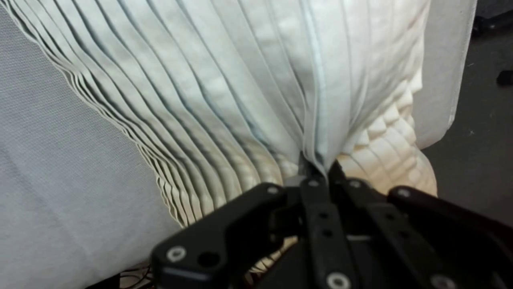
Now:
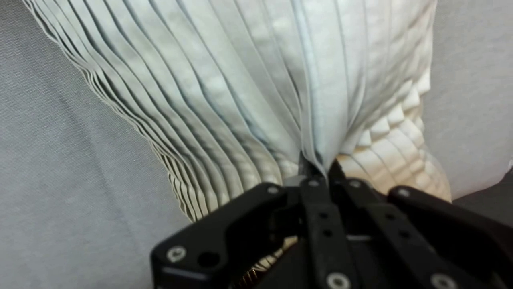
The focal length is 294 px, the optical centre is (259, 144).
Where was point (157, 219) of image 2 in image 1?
[87, 206]
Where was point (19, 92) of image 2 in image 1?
out of view
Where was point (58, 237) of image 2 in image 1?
out of view
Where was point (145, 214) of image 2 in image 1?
[72, 202]
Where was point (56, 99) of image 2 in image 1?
out of view
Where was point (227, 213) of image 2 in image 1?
on the gripper
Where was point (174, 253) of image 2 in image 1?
on the gripper
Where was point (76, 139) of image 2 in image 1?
out of view
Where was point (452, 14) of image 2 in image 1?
out of view
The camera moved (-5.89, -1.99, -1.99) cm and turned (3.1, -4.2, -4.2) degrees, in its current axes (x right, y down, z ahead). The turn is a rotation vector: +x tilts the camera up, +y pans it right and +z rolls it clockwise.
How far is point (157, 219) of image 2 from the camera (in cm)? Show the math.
In image 1: (87, 206)
Lens distortion: small
Without the rotation = (87, 206) rotated by (-3.1, 4.2, 4.2) degrees = (109, 208)
Parallax in x = 109 - 157 = -48 px
Pixels from centre = 109 - 259 = -150 px
Depth = (focal length * move right - pixels from centre * move ahead) / parallax = (294 * (-5.89) - (-150) * (-1.99)) / (-48) = (-1731.66 - 298.5) / (-48) = -2030.16 / (-48) = 42.3 cm
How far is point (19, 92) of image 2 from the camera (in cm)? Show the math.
In image 1: out of view, so can't triangulate
Estimated depth: about 30.6 cm
